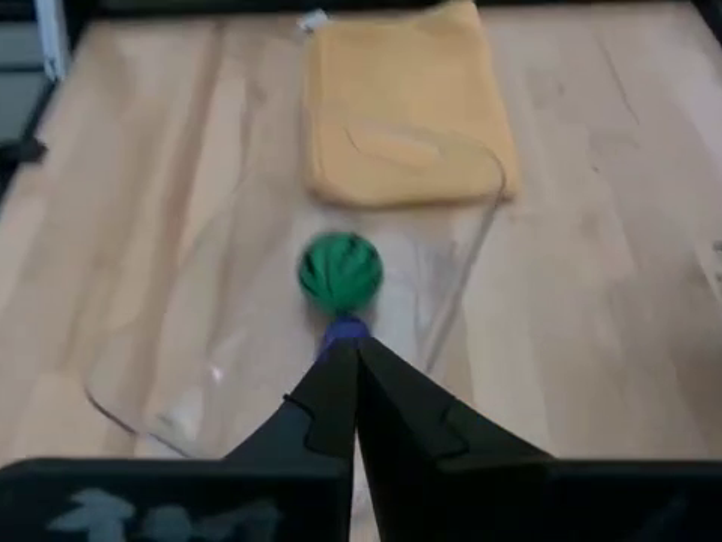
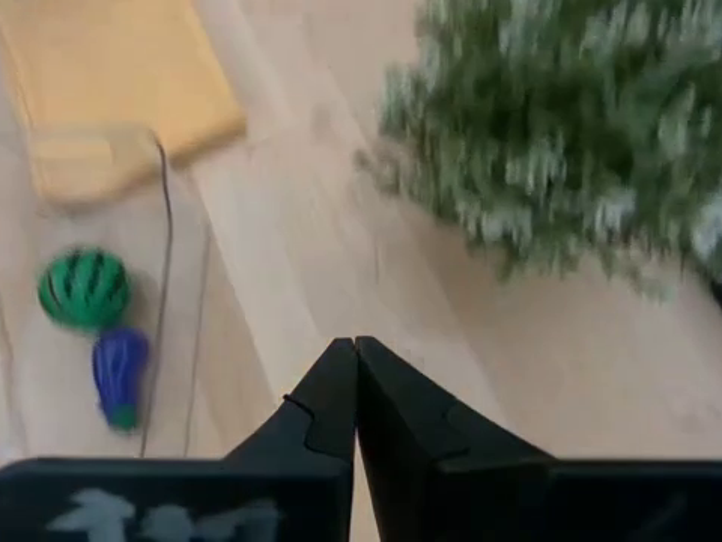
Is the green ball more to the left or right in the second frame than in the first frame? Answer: left
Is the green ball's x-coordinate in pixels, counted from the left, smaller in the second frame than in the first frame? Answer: yes
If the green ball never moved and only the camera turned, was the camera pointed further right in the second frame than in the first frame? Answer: yes
